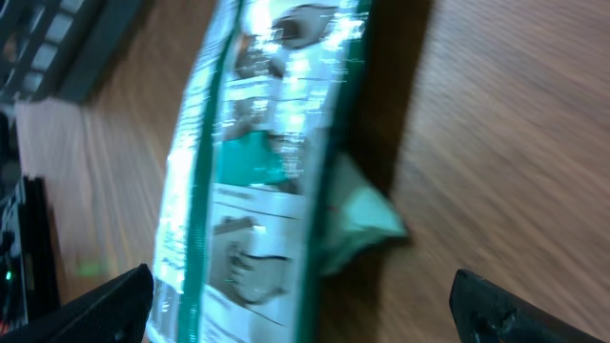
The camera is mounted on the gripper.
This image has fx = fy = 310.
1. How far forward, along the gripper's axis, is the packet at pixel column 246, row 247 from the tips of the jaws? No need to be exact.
1 in
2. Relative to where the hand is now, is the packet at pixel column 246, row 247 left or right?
left
